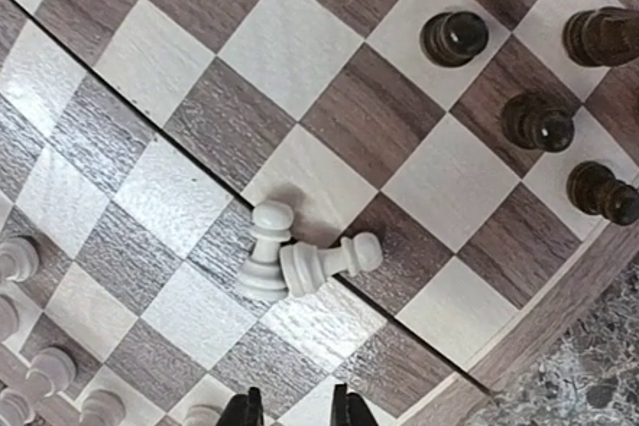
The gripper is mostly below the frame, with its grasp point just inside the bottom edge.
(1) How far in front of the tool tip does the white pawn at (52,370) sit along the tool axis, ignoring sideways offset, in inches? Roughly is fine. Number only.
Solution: 2
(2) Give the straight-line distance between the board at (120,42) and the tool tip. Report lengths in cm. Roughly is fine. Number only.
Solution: 11
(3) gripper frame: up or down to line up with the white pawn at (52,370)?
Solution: down
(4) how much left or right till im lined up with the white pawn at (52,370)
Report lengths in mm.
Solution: left by 91
